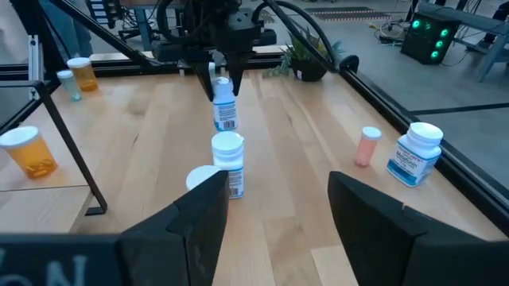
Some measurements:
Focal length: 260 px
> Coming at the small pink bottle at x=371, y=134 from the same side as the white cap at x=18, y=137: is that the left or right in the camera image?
left
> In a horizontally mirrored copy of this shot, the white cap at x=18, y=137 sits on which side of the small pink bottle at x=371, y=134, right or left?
right
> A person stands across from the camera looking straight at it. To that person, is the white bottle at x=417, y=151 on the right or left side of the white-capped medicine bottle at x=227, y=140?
left
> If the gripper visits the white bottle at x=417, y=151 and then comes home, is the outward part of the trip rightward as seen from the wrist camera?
yes
